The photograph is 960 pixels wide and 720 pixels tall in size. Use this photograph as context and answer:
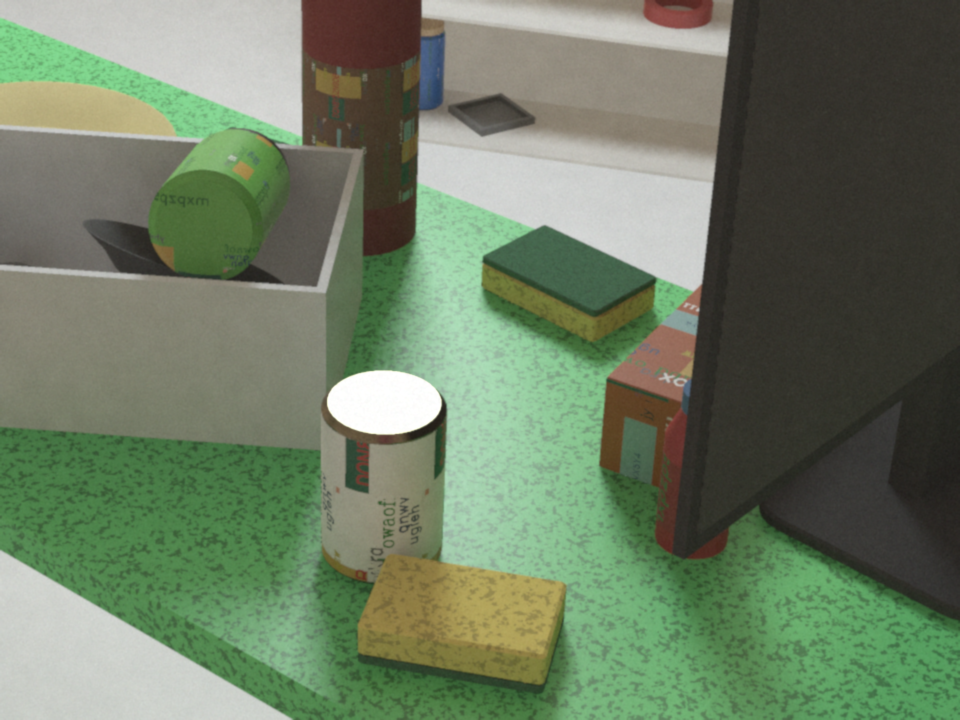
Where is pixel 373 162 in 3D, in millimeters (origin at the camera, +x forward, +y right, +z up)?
(1549, -79, 146)

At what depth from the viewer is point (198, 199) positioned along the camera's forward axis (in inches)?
52.20

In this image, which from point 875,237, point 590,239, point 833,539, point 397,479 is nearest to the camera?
point 875,237

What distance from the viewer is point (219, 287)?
1312mm

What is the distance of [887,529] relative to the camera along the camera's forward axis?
51.45 inches

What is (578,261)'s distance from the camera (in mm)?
1542

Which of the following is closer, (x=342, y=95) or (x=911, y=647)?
(x=911, y=647)

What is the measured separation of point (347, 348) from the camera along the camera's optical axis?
57.63 inches

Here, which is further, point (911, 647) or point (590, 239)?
point (590, 239)

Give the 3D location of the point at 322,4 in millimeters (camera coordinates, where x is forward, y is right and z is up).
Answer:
(1490, -112, 253)

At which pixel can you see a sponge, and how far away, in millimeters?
[568,282], 1515 millimeters

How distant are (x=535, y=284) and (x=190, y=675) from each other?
947 millimetres

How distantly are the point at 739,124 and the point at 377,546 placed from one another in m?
0.397

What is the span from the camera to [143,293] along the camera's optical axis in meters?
1.318

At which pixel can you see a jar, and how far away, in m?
(220, 204), 1.326 m

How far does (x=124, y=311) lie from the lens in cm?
132.6

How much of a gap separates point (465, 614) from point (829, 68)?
0.385m

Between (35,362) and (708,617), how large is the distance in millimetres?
462

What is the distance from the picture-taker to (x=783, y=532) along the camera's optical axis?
1312mm
